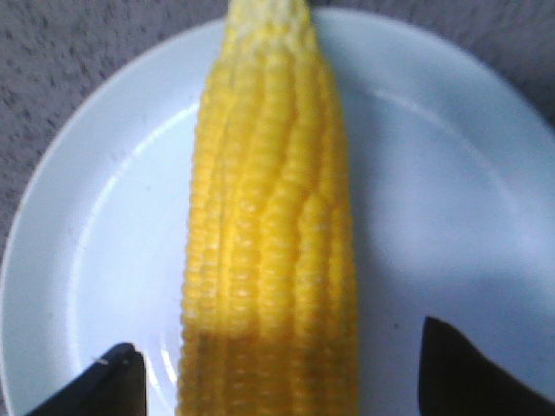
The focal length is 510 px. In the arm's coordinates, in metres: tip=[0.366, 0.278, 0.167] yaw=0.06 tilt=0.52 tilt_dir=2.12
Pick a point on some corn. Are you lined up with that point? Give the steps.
Corn: at (269, 383)
Spot straight below the gripper: (288, 377)
Offset right in the picture ≈ -0.005 m
Offset up in the picture ≈ -0.001 m
Picture right, in the arm's axes = (cos(yaw), sin(yaw)) = (cos(0.06), sin(0.06)) = (0.998, 0.060)
Picture up, in the arm's axes = (-sin(yaw), cos(yaw)) = (-0.060, 0.998)
Move = offset right × picture right + offset up × picture up = -0.005 × (0.998, 0.060) + (-0.001) × (-0.060, 0.998) = (-0.005, -0.001) m
Target = tip + move = (0.366, 0.278) + (-0.005, -0.001) = (0.361, 0.277) m
Length of the move = √((-0.005)² + (-0.001)²) = 0.005 m
Lined up (within 0.02 m)? 0.005 < 0.02, so yes
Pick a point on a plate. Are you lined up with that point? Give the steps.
Plate: at (480, 238)
Spot straight below the gripper: (288, 377)
Offset right in the picture ≈ 0.047 m
Offset up in the picture ≈ 0.033 m
Picture right, in the arm's axes = (cos(yaw), sin(yaw)) = (cos(0.06), sin(0.06)) = (0.998, 0.060)
Picture up, in the arm's axes = (-sin(yaw), cos(yaw)) = (-0.060, 0.998)
Move = offset right × picture right + offset up × picture up = 0.047 × (0.998, 0.060) + 0.033 × (-0.060, 0.998) = (0.045, 0.036) m
Target = tip + move = (0.366, 0.278) + (0.045, 0.036) = (0.411, 0.314) m
Length of the move = √(0.045² + 0.036²) = 0.058 m
Lined up (within 0.02 m)? 0.058 ≥ 0.02, so no
